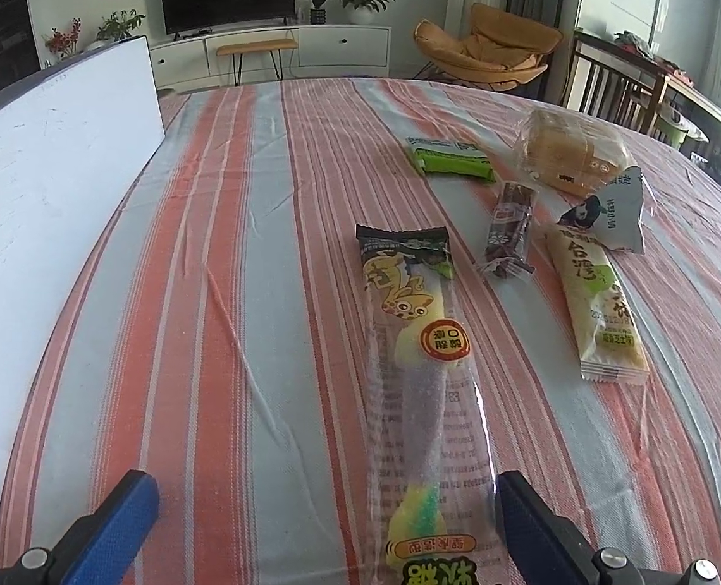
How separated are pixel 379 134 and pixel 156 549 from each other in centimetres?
30.6

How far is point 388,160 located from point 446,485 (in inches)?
8.64

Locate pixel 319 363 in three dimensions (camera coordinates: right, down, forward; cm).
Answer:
(-1.4, 2.5, 13.7)

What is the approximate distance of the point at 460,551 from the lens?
83 millimetres

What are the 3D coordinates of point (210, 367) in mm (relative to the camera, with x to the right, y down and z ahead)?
(-54, 26, 132)

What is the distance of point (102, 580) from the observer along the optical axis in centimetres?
5.5

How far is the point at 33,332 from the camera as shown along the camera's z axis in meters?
0.122

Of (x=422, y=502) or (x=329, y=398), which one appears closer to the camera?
(x=422, y=502)

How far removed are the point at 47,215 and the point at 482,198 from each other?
24.1 cm

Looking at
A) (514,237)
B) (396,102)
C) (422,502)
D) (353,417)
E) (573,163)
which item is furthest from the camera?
(396,102)

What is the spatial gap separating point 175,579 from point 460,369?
0.367ft

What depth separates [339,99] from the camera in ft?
1.223

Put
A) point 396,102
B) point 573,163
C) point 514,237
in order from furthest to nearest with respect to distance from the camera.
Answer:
point 396,102
point 573,163
point 514,237

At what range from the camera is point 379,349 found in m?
0.140

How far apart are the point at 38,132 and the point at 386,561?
21.2 centimetres

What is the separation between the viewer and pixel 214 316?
0.149 meters

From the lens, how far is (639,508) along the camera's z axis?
4.00 inches

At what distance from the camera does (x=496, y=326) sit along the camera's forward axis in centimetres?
15.8

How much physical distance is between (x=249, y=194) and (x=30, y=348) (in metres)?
0.146

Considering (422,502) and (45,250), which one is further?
(45,250)

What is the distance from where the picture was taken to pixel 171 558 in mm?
82

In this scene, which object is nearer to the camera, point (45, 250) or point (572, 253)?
point (45, 250)

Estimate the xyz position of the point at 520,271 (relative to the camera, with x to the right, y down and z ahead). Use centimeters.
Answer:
(8.0, -1.3, 18.6)
